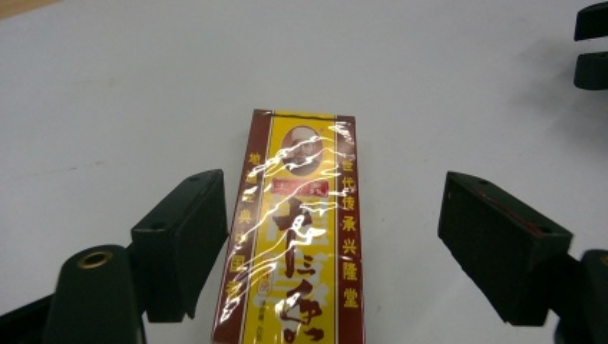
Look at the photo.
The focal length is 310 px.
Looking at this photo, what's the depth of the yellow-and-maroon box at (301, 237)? approximately 0.138 m
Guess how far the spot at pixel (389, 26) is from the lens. approximately 0.270 m
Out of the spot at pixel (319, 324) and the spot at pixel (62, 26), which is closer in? the spot at pixel (319, 324)
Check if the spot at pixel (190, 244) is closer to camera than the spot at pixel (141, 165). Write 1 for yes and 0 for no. 1
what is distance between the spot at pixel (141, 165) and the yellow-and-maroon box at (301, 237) approximately 0.109 m
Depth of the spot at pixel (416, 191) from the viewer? approximately 0.182 m
